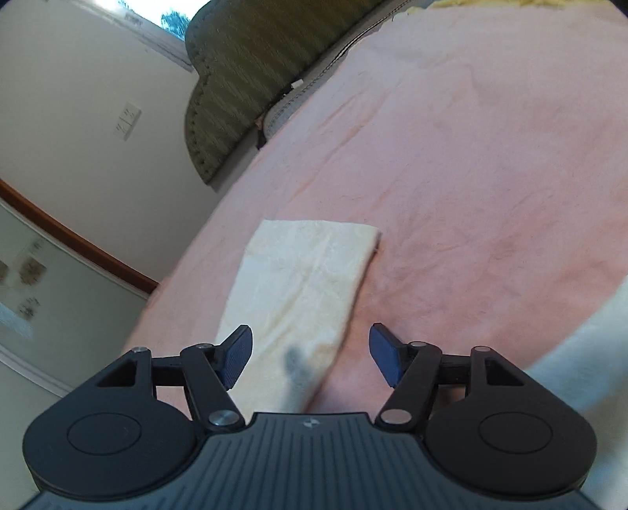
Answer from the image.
(1) Camera-to-point (322, 73) range (mm)? Leave out the unit.
Solution: 873
(2) Which is at a greater distance from the camera, point (254, 200) or point (278, 365)?
Solution: point (254, 200)
(3) I want to know how far point (393, 252) is from the camera. Use mm. Leave out the unit.
Solution: 197
